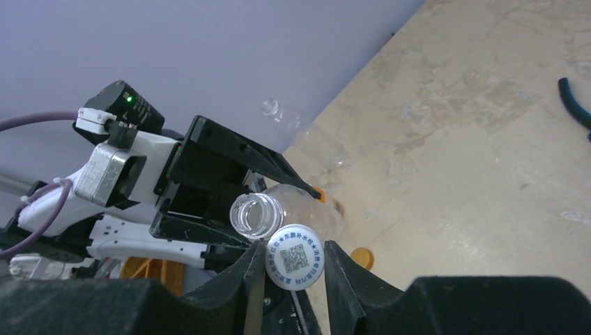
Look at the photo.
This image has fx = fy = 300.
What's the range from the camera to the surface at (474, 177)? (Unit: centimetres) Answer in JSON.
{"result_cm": 44.0}
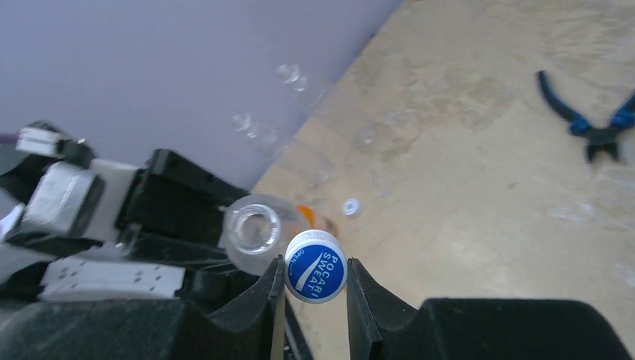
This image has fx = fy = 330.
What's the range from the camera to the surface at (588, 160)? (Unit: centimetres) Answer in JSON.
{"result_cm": 35.0}
